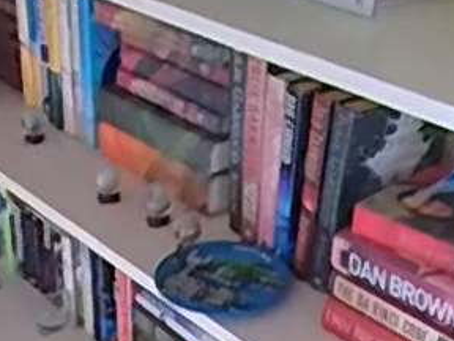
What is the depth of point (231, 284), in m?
0.977
